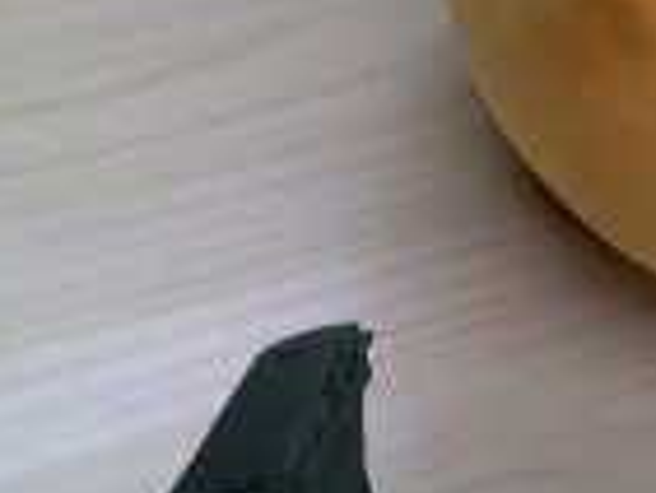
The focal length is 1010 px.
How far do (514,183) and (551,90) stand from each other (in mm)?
68

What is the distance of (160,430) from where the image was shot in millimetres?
179

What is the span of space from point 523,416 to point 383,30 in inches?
3.98

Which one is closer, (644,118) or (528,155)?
(644,118)

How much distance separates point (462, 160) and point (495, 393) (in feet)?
0.184

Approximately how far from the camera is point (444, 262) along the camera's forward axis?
0.202 metres

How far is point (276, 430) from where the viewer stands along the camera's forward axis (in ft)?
0.282

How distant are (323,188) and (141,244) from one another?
0.123 feet

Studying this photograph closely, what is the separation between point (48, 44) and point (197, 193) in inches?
1.98

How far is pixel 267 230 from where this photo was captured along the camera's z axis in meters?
0.205

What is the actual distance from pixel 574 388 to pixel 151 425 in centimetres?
7.7

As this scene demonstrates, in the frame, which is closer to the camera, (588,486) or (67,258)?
(588,486)

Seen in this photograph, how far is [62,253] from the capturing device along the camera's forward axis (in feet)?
0.654

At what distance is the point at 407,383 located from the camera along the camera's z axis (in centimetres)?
18.6

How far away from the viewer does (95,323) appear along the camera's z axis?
0.191 m

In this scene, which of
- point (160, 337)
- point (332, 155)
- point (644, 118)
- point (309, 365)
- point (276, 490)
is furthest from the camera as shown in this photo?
point (332, 155)

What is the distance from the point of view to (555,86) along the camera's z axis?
14.5cm

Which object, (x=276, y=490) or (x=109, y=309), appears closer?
(x=276, y=490)

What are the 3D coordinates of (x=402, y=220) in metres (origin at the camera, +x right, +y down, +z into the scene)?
(0.016, -0.005, 0.207)

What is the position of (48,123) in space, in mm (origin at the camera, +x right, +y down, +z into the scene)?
(-55, -24, 218)

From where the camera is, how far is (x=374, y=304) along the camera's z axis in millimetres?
196

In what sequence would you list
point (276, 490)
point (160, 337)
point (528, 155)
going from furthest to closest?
point (160, 337) → point (528, 155) → point (276, 490)

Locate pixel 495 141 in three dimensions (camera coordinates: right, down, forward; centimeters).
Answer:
(3.7, -2.3, 22.1)
